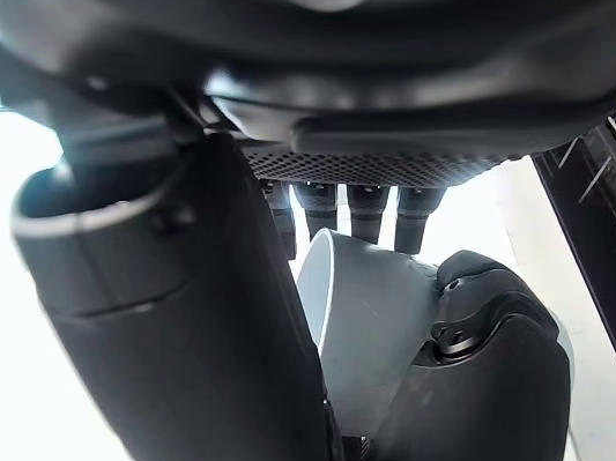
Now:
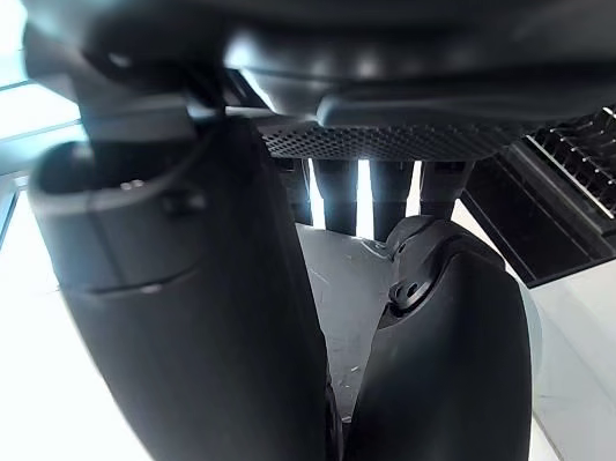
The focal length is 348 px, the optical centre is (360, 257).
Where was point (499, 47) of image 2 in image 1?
moved
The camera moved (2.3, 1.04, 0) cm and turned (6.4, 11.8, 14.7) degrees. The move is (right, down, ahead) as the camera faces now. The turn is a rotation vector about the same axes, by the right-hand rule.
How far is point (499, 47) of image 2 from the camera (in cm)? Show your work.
Match in image 1: it moved, so can't triangulate
Depth ≈ 4.4 cm
